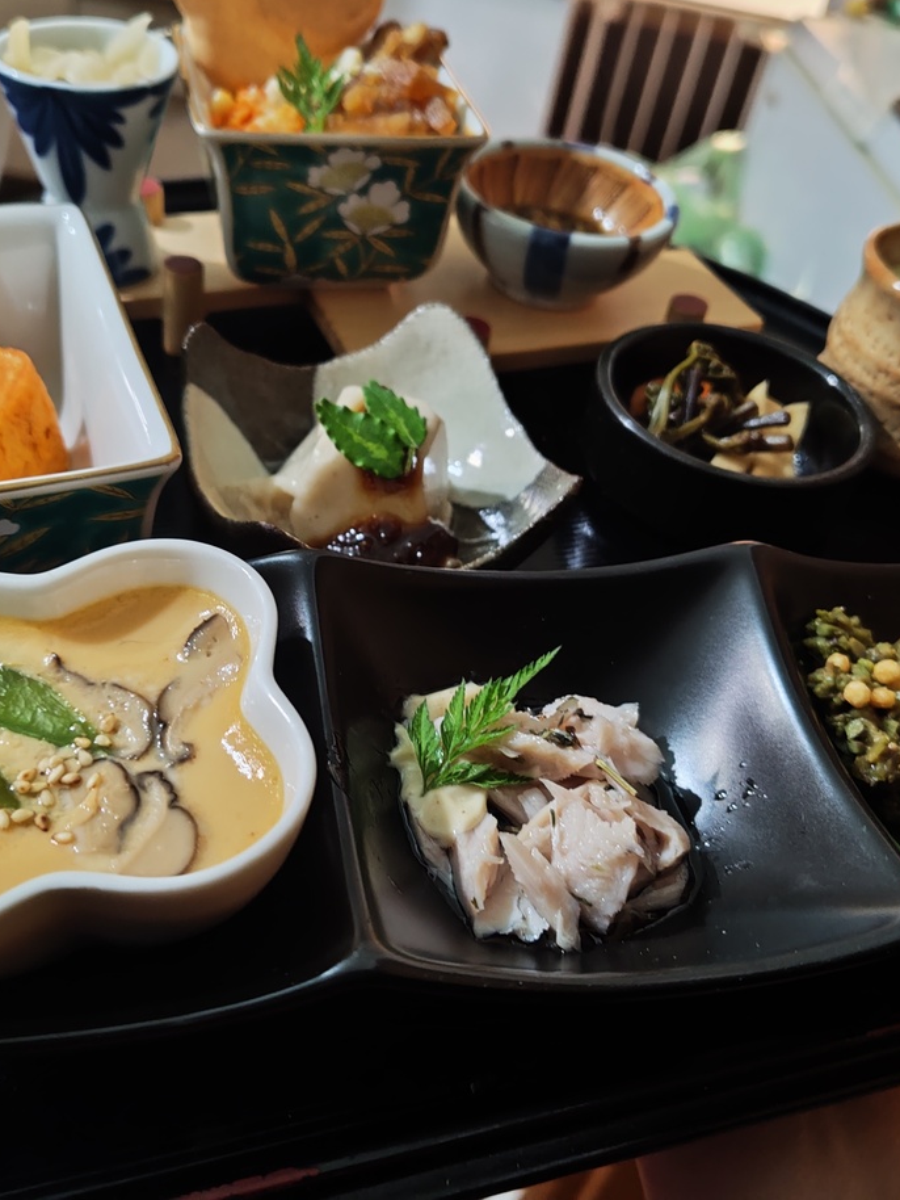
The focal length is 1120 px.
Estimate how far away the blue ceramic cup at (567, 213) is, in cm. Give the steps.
Endpoints: (456, 216), (678, 216)
True span ≈ 7.5 cm
Span in pixels = 678 - 456 = 222 px
Depth = focal length * true span / span in pixels = 1120 * 7.5 / 222 = 37.8 cm
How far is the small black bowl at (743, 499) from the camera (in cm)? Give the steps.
Endpoints: (586, 430), (877, 430)
True span ≈ 8.6 cm
Span in pixels = 877 - 586 = 291 px
Depth = focal length * true span / span in pixels = 1120 * 8.6 / 291 = 33.1 cm
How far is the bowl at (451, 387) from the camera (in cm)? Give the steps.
Endpoints: (192, 475), (578, 477)
True span ≈ 10.6 cm
Span in pixels = sqrt((578 - 192)^2 + (477 - 475)^2) = 386 px
Depth = focal length * true span / span in pixels = 1120 * 10.6 / 386 = 30.8 cm
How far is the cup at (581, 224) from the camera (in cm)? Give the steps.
Endpoints: (455, 213), (678, 213)
True span ≈ 7.5 cm
Span in pixels = 678 - 455 = 223 px
Depth = focal length * true span / span in pixels = 1120 * 7.5 / 223 = 37.7 cm
